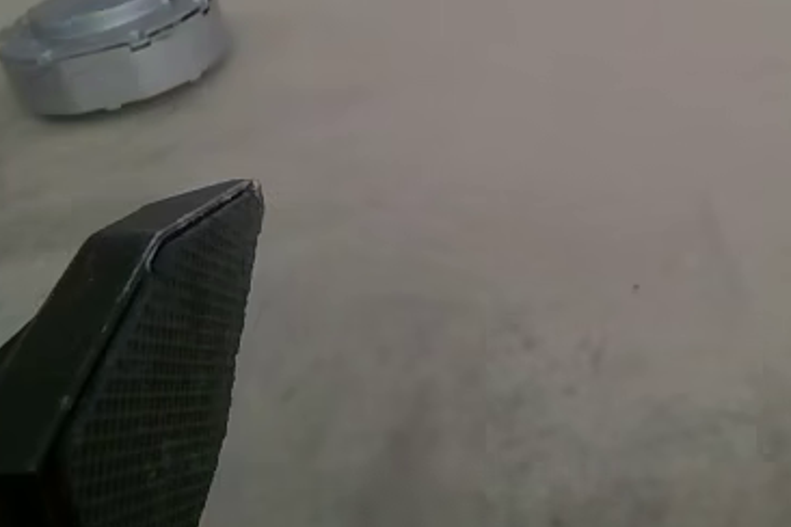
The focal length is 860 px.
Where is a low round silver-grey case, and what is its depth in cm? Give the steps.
Position in the image: (113, 44)
Endpoints: (8, 76), (217, 6)
Apparent span = √((217 − 8)² + (76 − 6)²) = 220 px
True span ≈ 8.2 cm
Distance = focal length × true span / apparent span = 860 × 8.2 / 220 = 32.1 cm
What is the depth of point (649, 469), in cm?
17.2
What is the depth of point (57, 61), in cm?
31.2
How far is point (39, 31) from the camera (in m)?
0.319
